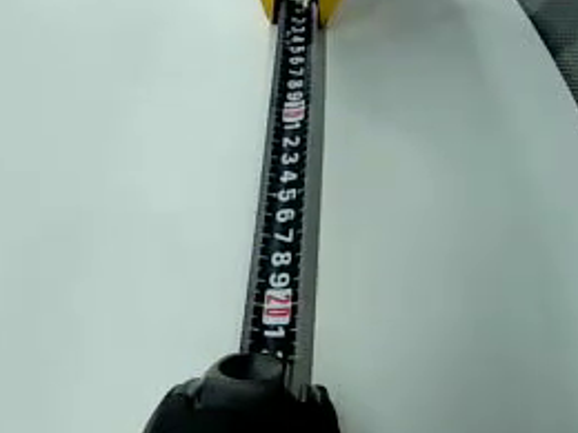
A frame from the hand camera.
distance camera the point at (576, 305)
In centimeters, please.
roughly 19.0 cm
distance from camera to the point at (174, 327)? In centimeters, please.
roughly 18.4 cm
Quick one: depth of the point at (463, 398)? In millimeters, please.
roughly 168 mm
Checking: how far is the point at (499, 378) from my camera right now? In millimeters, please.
roughly 172 mm
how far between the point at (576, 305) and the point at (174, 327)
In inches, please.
roughly 7.3 in
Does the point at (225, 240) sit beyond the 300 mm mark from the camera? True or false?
false
